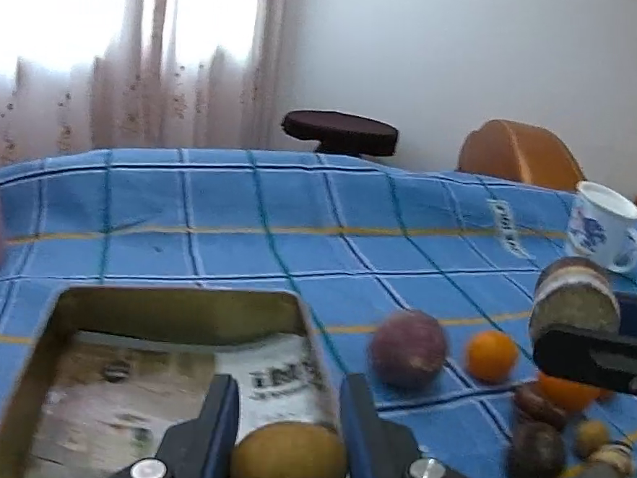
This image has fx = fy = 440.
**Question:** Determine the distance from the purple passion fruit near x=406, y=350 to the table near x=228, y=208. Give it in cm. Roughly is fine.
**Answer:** About 25 cm.

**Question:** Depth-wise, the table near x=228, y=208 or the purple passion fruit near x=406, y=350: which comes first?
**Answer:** The purple passion fruit.

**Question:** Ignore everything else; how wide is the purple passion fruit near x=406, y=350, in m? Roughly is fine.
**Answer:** About 0.05 m.

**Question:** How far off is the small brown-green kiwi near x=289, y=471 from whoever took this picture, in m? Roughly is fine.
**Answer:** About 0.09 m.

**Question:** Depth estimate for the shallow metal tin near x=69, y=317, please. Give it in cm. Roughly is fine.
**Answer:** About 25 cm.

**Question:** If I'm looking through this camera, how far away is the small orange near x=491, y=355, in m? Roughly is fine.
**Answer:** About 0.27 m.

